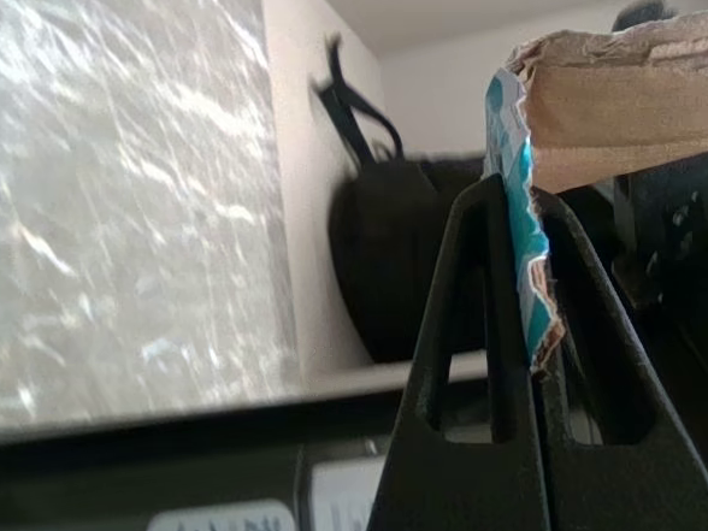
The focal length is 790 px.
* **further back: the surface at (406, 17) or the surface at (269, 284):** The surface at (406, 17).
* **further back: the surface at (210, 350) or the surface at (241, 161):** The surface at (241, 161).
* **the surface at (170, 513) camera distance:** 756 millimeters.
